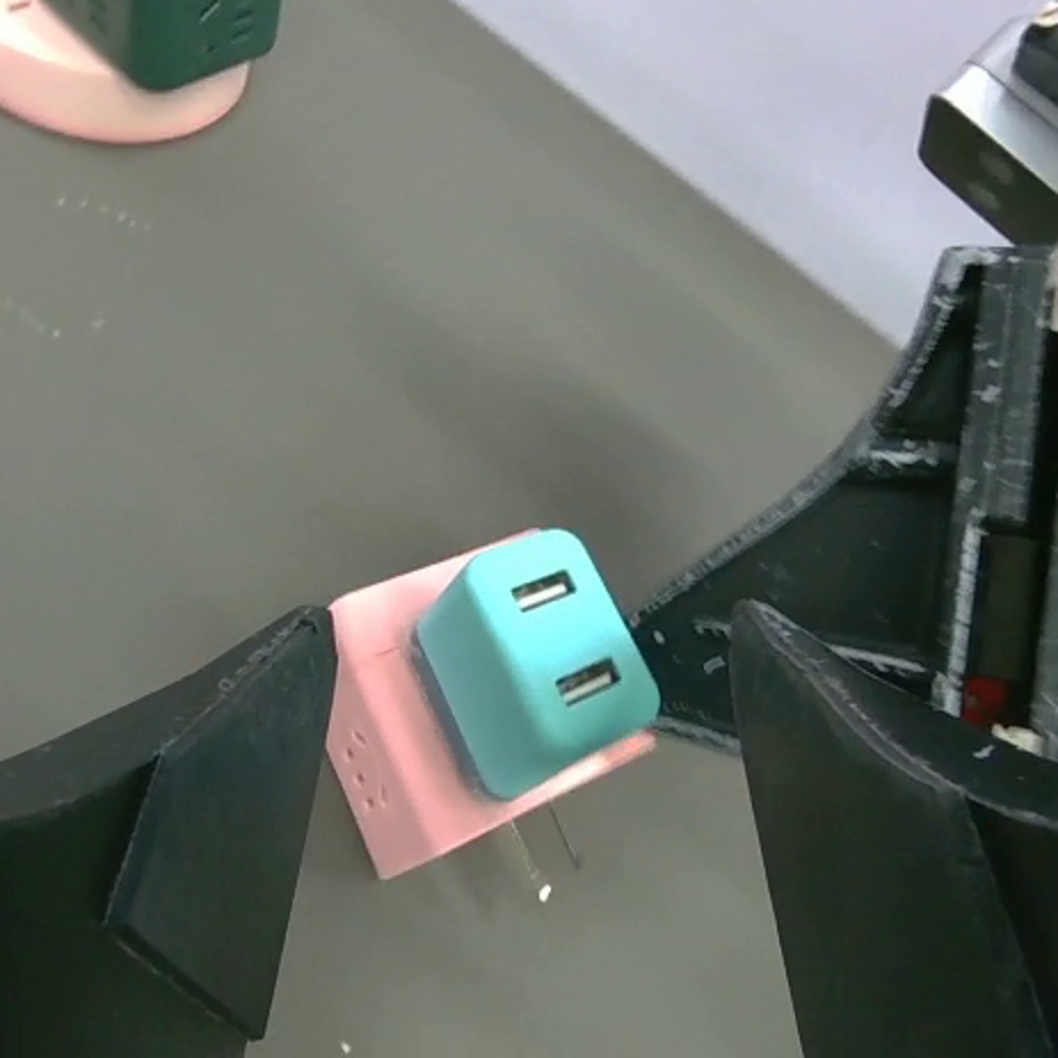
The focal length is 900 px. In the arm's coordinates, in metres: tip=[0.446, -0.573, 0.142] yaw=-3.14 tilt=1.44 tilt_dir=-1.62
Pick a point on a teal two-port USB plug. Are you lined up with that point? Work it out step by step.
Teal two-port USB plug: at (535, 659)
Spot straight below the gripper: (467, 700)
Offset right in the picture ≈ 0.010 m
Offset up in the picture ≈ 0.004 m
Picture right, in the arm's axes = (cos(yaw), sin(yaw)) = (cos(-3.14), sin(-3.14)) = (-1.000, -0.002)
Picture up, in the arm's axes = (-sin(yaw), cos(yaw)) = (0.002, -1.000)
Move = offset right × picture right + offset up × picture up = 0.010 × (-1.000, -0.002) + 0.004 × (0.002, -1.000) = (-0.010, -0.004) m
Goal = tip + move = (0.446, -0.573) + (-0.010, -0.004) = (0.436, -0.577) m
Length of the move = √((-0.010)² + (-0.004)²) = 0.011 m
Lined up (within 0.02 m)? 0.011 < 0.02, so yes
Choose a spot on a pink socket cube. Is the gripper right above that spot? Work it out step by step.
Pink socket cube: at (396, 773)
Spot straight below the gripper: (467, 700)
Offset right in the picture ≈ -0.008 m
Offset up in the picture ≈ -0.009 m
Picture right, in the arm's axes = (cos(yaw), sin(yaw)) = (cos(-3.14), sin(-3.14)) = (-1.000, -0.002)
Picture up, in the arm's axes = (-sin(yaw), cos(yaw)) = (0.002, -1.000)
Move = offset right × picture right + offset up × picture up = -0.008 × (-1.000, -0.002) + (-0.009) × (0.002, -1.000) = (0.008, 0.009) m
Goal = tip + move = (0.446, -0.573) + (0.008, 0.009) = (0.454, -0.564) m
Length of the move = √(0.008² + 0.009²) = 0.012 m
Lined up (within 0.02 m)? 0.012 < 0.02, so yes
